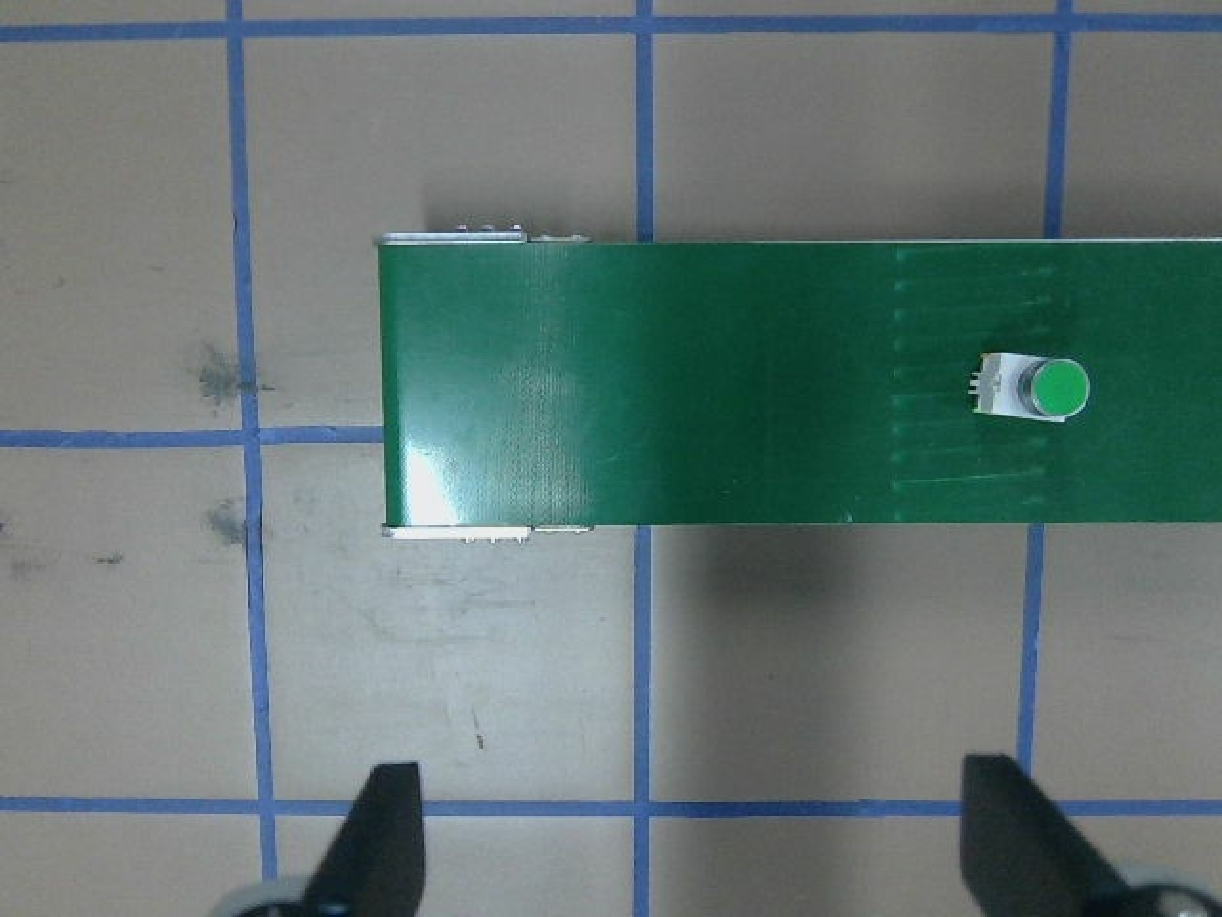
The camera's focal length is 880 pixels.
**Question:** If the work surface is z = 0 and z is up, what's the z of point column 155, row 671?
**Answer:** 0.0 cm

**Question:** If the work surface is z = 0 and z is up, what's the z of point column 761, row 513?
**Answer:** 7.2 cm

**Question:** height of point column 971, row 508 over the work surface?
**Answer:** 7.2 cm

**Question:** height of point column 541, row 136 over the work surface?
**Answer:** 0.0 cm

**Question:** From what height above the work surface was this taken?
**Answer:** 54.4 cm

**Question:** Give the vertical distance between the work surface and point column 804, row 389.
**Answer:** 7.1 cm

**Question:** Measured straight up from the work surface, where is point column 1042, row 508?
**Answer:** 7.2 cm

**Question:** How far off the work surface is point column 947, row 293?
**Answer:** 7.1 cm

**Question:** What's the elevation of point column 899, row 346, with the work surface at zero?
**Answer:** 7.1 cm

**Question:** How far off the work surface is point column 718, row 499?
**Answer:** 7.2 cm

